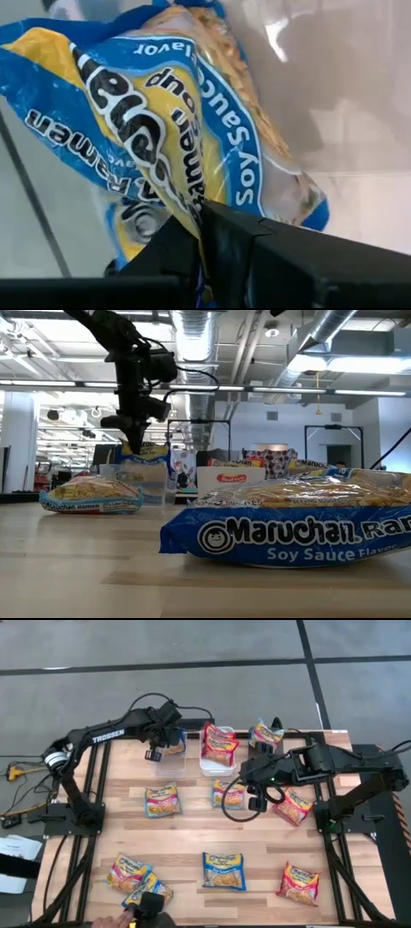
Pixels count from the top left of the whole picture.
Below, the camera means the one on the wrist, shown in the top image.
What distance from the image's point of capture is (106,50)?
0.102 meters

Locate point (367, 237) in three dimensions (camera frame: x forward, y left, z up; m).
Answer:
(0.205, -0.101, -0.053)

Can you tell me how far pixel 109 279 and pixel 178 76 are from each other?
0.079m

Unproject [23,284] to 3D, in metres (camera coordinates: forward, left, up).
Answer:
(0.032, 0.021, -0.015)

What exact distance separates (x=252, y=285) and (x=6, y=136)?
167.3 centimetres

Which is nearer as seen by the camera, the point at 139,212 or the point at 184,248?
the point at 184,248

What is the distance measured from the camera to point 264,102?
20.1 cm

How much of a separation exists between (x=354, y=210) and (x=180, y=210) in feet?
0.493

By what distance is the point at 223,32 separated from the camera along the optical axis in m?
0.159

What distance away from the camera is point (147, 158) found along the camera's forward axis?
0.092m

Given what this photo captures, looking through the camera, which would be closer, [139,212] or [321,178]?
[139,212]

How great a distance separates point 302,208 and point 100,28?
0.111 m

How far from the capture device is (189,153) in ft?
0.322

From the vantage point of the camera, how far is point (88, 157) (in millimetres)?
105

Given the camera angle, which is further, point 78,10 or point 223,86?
point 78,10

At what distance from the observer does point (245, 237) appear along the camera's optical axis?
66 millimetres

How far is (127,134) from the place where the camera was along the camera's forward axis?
91mm
